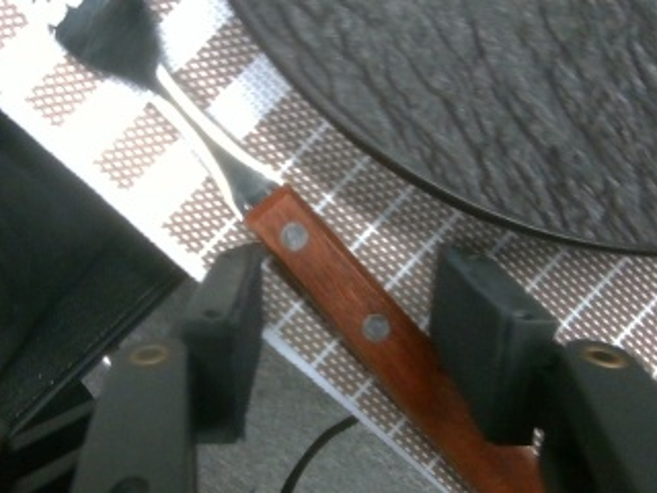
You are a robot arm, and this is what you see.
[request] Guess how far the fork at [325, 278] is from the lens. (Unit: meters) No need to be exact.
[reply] 0.10 m
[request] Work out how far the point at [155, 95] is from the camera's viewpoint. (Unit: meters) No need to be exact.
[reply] 0.10 m
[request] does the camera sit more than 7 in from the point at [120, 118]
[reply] nope
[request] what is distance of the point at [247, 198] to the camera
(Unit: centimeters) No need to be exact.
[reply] 10 cm
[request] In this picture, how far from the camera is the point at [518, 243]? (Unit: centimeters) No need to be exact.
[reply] 11 cm
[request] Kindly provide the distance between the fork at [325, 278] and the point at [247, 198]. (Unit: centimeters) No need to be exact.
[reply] 3 cm
